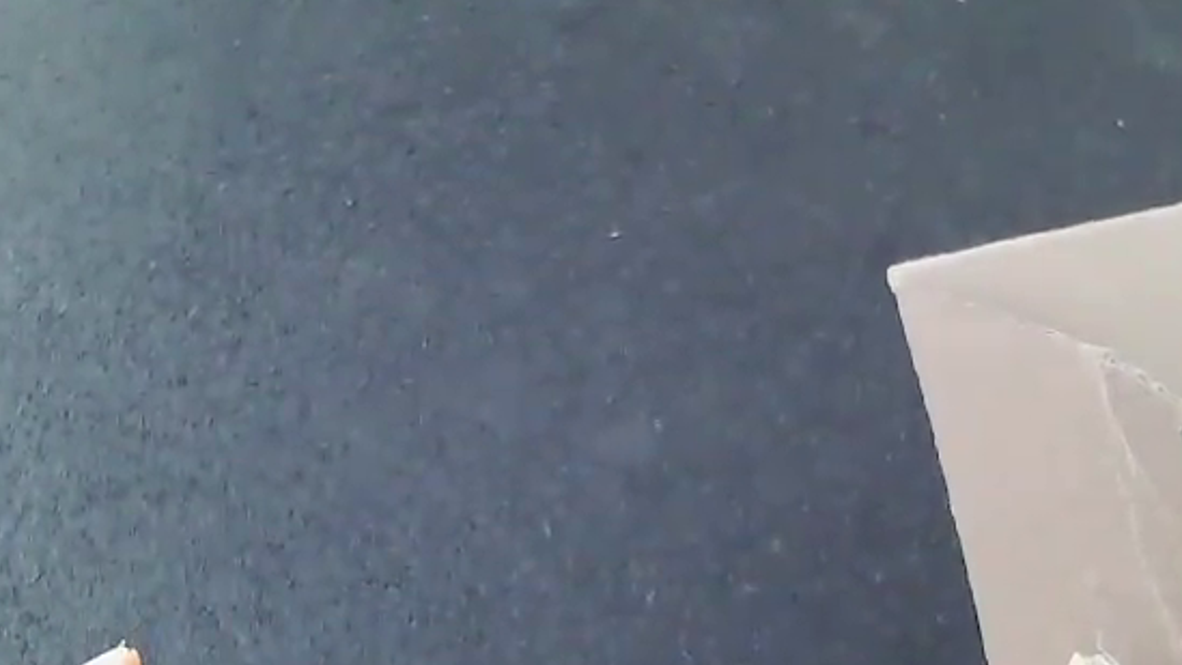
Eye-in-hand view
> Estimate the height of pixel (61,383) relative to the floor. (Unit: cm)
0.0 cm
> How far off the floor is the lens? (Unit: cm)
27.1 cm
